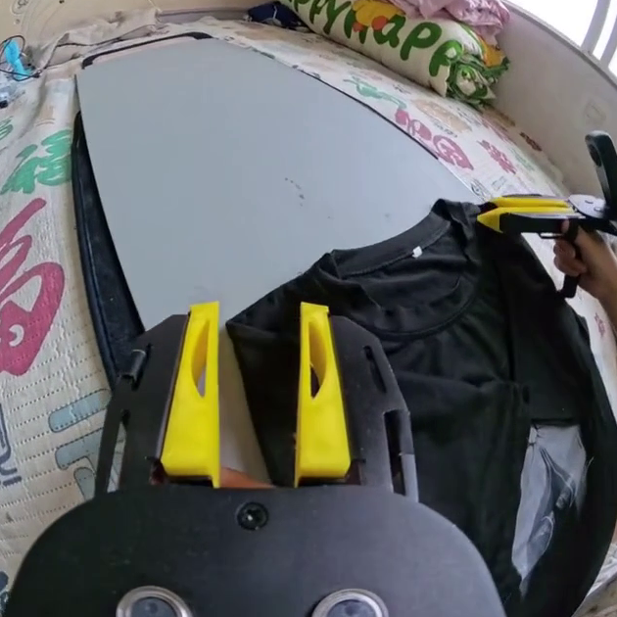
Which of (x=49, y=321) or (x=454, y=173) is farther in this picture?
(x=454, y=173)

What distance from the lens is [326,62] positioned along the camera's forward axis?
2.548 feet

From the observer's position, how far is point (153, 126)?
359 millimetres

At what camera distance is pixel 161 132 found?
35.3cm

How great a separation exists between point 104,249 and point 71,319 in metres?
0.086

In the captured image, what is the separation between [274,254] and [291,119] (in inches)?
12.74

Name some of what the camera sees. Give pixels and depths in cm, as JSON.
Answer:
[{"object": "long grey board", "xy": [227, 144], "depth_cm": 36.4}, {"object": "black short-sleeved cotton T-shirt", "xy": [462, 350], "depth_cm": 28.4}]

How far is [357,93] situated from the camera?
624mm

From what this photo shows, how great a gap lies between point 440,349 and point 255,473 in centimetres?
21.6

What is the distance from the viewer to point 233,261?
10.69 inches

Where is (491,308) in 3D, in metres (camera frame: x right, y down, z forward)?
(0.239, 0.001, 0.322)

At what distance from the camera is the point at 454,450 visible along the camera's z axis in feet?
0.751

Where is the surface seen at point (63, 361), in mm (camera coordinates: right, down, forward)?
(-233, 55, 194)

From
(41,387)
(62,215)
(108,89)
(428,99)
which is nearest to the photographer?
(41,387)

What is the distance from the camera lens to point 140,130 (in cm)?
34.9

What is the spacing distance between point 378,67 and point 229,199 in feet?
3.962

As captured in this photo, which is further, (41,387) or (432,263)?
(432,263)

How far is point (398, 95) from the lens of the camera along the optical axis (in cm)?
73.3
